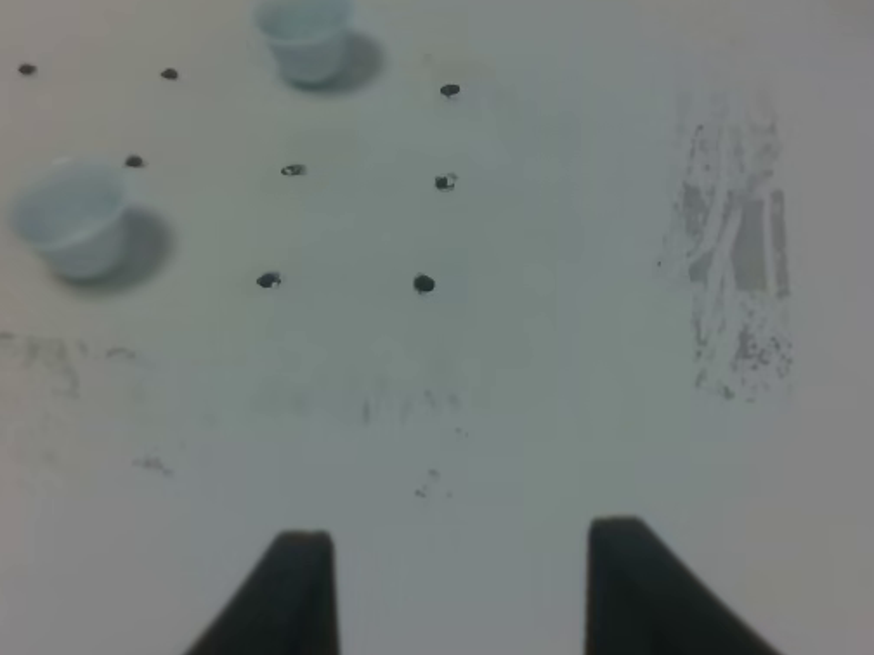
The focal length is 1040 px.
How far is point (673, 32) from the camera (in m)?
0.573
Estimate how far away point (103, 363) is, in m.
0.462
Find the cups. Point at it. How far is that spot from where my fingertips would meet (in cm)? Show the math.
Where the fingertips would meet: at (451, 577), depth ≈ 12.0 cm
Cups: at (77, 217), depth ≈ 48.4 cm
Forward = object depth - fingertip depth = 48.4 - 12.0 = 36.4 cm
Right of the fingertips ≈ -15.9 cm
Down from the fingertips ≈ -7.3 cm
Straight-line distance = √(forward² + right² + down²) = √(36.4² + (-15.9)² + (-7.3)²) = 40.4 cm
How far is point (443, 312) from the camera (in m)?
0.461
